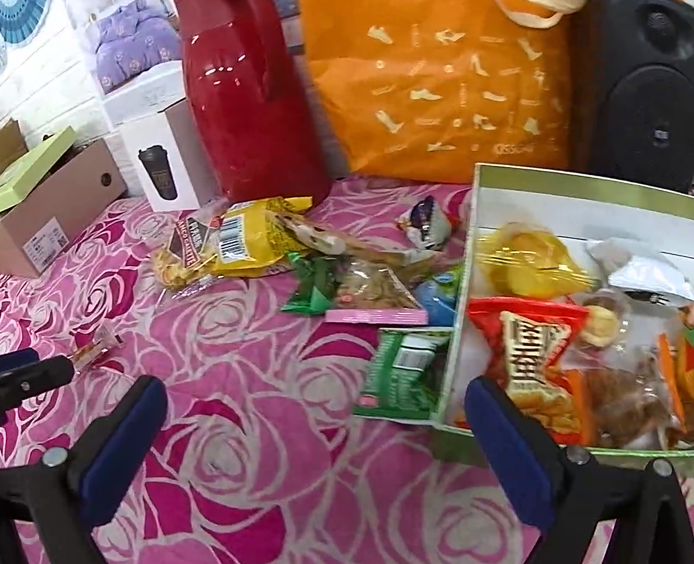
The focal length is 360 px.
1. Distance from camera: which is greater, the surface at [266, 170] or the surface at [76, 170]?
the surface at [76, 170]
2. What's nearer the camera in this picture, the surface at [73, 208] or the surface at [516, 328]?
That's the surface at [516, 328].
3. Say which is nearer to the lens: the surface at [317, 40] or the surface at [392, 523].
The surface at [392, 523] is nearer.
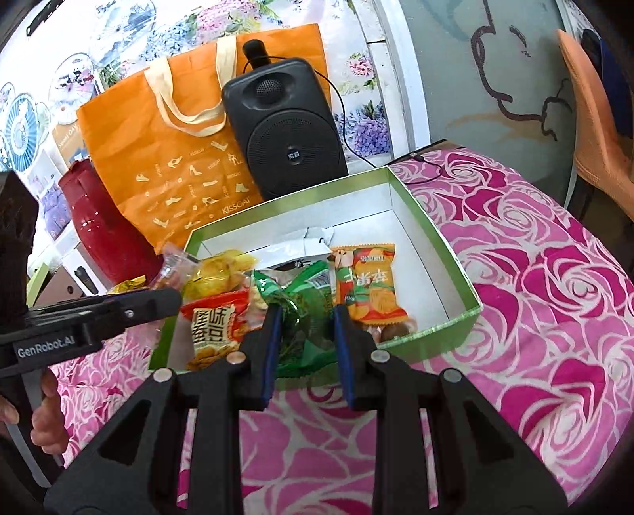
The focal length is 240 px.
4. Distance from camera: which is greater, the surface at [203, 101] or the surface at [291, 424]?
the surface at [203, 101]
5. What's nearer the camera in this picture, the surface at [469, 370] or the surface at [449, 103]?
That's the surface at [469, 370].
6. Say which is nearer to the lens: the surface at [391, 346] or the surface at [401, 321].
The surface at [391, 346] is nearer.
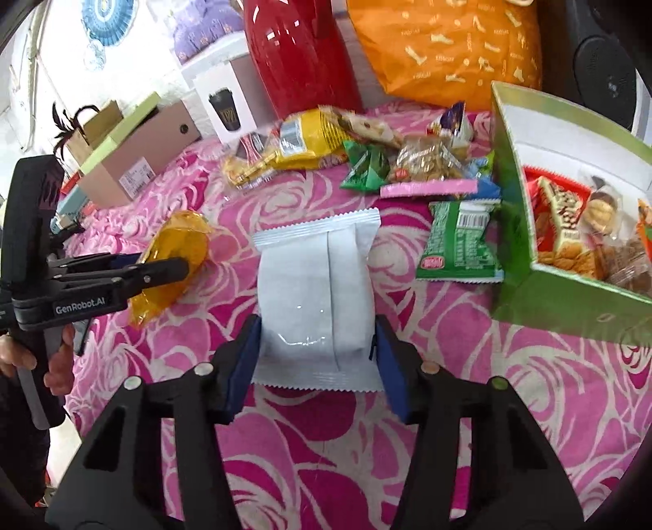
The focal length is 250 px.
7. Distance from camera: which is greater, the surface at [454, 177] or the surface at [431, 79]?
the surface at [431, 79]
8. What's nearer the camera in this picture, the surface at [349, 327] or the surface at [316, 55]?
That's the surface at [349, 327].
